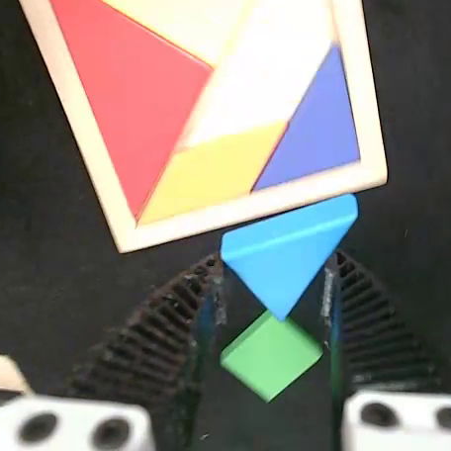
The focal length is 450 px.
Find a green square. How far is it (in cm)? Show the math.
Location: (271, 354)
Endpoints: (241, 381), (299, 328)
Apparent span = √((299 − 241)² + (381 − 328)²) = 79 px
Actual span ≈ 4.0 cm
Depth = focal length × actual span / apparent span = 450 × 4.0 / 79 = 22.8 cm
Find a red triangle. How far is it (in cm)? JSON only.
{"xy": [126, 95], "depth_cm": 17.6}
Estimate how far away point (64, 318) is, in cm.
20.7
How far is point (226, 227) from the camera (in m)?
0.202
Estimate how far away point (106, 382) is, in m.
0.084
